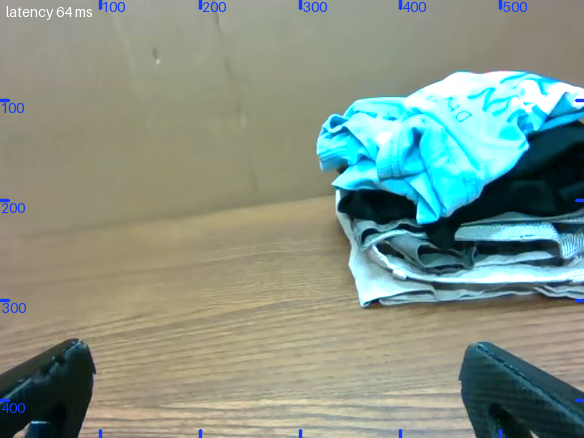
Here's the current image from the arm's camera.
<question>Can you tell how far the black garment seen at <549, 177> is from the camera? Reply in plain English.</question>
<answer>The range from the camera to the black garment seen at <549, 177> is 33.0 cm.</answer>
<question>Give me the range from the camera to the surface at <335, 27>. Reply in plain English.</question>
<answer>The surface at <335, 27> is at a depth of 53.7 cm.</answer>
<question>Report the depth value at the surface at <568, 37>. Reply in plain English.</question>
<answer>Measured from the camera, the surface at <568, 37> is 53.5 cm away.</answer>
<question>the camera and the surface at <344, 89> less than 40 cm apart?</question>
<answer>No.</answer>
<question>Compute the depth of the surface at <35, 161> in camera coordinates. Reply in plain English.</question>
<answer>Seen from the camera, the surface at <35, 161> lies at a depth of 63.2 cm.</answer>
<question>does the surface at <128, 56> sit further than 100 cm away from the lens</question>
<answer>No.</answer>
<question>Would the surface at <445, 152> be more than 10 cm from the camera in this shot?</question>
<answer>Yes.</answer>
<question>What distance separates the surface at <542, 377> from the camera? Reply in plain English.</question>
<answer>Seen from the camera, the surface at <542, 377> lies at a depth of 7.4 cm.</answer>
